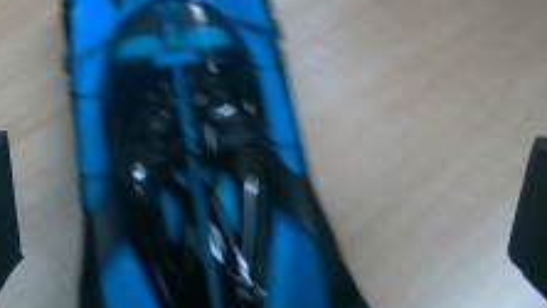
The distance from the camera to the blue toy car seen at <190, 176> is 5.1 inches.
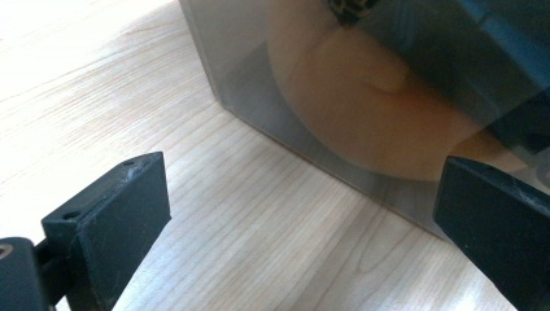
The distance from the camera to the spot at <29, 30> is 8.2 inches.
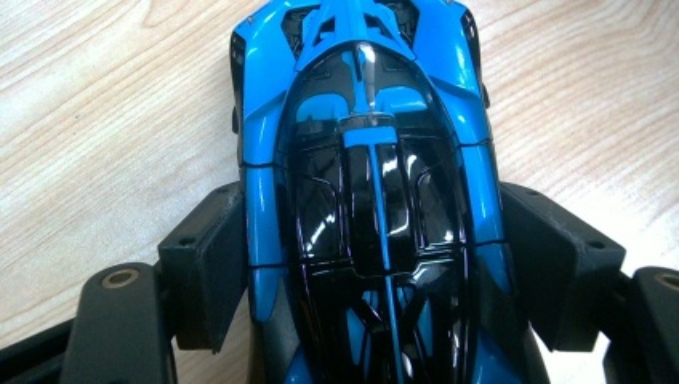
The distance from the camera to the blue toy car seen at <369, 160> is 2.9 inches.
